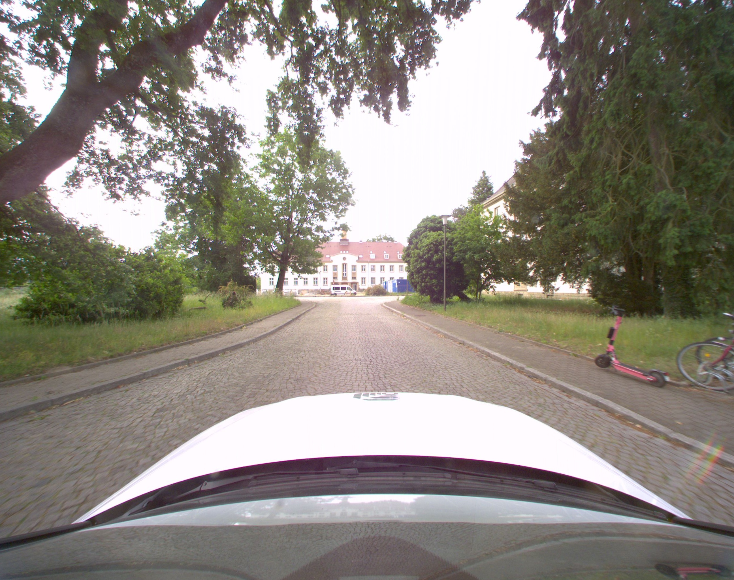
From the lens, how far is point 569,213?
10.7 metres

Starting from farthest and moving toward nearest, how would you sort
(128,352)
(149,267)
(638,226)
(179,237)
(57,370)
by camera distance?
(179,237), (149,267), (638,226), (128,352), (57,370)

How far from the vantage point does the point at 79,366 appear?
541cm

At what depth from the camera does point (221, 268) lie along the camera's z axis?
33002mm

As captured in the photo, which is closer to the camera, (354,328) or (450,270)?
(354,328)

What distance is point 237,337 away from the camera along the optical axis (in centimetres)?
882

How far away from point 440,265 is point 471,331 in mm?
8726

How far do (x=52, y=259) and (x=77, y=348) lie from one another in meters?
3.92

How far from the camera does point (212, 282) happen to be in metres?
32.9

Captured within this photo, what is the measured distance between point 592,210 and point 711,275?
343 cm

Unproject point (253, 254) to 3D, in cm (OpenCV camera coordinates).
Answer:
(-1170, -328, 2710)

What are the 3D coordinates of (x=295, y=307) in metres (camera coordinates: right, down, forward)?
(-6.22, 1.50, 22.26)

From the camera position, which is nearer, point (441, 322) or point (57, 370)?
point (57, 370)

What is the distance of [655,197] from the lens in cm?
756

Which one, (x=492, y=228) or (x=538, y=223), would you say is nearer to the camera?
(x=538, y=223)

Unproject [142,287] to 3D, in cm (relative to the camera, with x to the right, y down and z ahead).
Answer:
(-1000, -6, 1195)

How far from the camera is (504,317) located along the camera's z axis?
408 inches

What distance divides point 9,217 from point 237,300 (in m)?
11.7

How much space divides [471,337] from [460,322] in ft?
11.8

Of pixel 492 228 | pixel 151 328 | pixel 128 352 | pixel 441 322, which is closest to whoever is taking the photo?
pixel 128 352

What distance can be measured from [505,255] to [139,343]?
15.6m

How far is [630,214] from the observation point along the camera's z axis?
8611 millimetres

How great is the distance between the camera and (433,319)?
13.4 metres
